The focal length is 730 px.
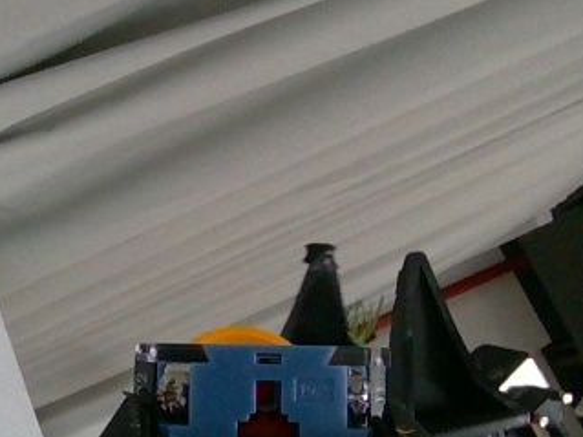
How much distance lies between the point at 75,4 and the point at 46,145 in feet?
0.740

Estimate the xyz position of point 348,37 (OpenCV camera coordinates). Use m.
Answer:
(0.061, -0.201, 0.835)

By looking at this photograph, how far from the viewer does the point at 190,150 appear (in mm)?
959

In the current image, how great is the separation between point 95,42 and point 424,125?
68.5cm

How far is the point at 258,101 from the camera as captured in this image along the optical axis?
3.028 ft

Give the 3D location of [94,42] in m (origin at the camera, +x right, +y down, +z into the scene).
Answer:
(-0.184, -0.164, 0.667)

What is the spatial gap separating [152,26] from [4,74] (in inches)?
5.73

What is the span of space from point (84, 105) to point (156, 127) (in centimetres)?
10.9

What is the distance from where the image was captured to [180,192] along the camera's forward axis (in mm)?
1052

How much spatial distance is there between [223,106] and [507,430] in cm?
67.6

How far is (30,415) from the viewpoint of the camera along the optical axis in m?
0.870

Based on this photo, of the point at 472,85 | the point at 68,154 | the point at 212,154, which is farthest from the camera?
the point at 472,85

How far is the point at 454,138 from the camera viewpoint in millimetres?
1352

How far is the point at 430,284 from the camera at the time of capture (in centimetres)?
28.0

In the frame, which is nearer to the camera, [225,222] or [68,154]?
[68,154]

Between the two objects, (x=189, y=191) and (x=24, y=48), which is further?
(x=189, y=191)

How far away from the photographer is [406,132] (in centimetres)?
121.6

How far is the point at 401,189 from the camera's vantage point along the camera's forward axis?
149.6 cm

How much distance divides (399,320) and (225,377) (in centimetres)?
19.7

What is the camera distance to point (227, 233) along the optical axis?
1.281 meters

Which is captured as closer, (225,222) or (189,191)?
(189,191)

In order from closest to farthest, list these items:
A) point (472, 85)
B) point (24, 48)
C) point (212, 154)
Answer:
1. point (24, 48)
2. point (212, 154)
3. point (472, 85)

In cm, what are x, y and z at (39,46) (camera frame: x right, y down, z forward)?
(-22.7, -15.5, 63.8)
